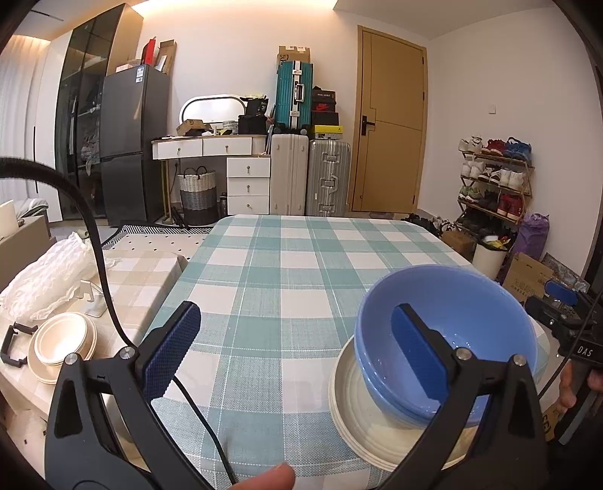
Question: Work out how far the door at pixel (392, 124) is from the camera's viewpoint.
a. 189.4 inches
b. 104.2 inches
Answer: b

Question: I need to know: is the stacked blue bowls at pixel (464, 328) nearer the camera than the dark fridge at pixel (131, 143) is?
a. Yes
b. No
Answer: a

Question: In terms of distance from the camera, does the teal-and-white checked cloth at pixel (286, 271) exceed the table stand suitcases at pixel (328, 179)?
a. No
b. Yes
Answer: a

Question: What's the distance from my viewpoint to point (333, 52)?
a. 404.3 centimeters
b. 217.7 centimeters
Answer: b

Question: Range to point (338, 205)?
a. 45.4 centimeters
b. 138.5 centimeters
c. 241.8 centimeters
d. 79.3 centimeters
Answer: c

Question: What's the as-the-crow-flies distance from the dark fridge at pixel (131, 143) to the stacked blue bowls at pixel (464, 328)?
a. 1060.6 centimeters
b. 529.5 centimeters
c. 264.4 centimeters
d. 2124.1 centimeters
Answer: c

